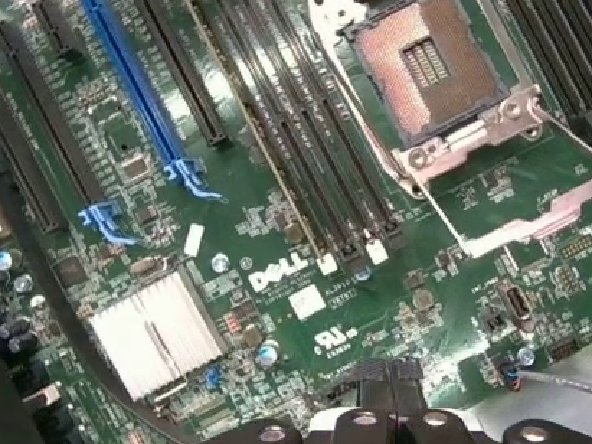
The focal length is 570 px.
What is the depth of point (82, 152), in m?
0.25
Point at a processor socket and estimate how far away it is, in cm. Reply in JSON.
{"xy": [435, 80], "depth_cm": 25.1}
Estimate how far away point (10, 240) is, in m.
0.25
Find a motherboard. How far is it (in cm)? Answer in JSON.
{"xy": [249, 118], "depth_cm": 24.3}
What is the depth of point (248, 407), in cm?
25.2
